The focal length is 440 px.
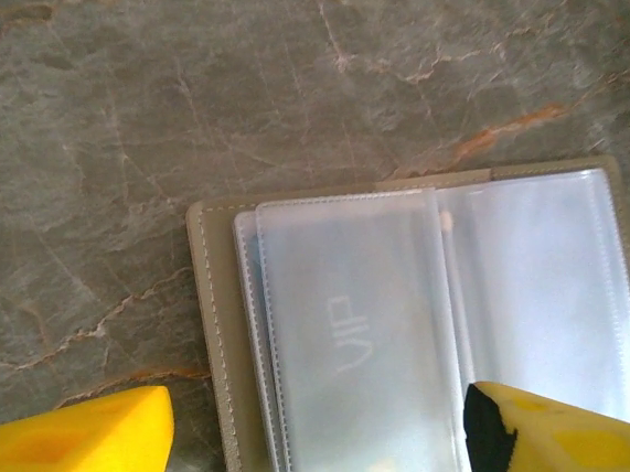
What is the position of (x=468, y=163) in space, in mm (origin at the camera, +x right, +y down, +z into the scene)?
(53, -25, 151)

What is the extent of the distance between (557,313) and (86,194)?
151 millimetres

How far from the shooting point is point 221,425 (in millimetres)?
112

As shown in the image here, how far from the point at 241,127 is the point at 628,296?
0.149 meters

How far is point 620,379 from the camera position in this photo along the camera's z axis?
0.152m

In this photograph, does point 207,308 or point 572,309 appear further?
point 572,309

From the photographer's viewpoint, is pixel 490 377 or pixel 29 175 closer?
pixel 29 175

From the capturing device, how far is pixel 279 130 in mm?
133

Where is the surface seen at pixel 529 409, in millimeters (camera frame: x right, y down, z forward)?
(38, 30, 75)

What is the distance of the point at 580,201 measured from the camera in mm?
154

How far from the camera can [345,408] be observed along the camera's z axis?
0.393 feet

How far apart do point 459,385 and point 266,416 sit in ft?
0.197

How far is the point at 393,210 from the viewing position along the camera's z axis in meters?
0.131

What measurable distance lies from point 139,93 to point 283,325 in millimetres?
76

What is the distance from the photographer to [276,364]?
11.3 cm

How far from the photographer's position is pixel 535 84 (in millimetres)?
163

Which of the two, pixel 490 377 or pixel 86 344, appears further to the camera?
pixel 490 377

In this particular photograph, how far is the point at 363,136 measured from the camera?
140 mm

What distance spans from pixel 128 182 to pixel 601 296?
0.161 meters

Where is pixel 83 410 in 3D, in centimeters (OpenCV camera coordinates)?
(-4.2, 3.2, 7.8)

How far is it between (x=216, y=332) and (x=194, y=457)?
0.120ft
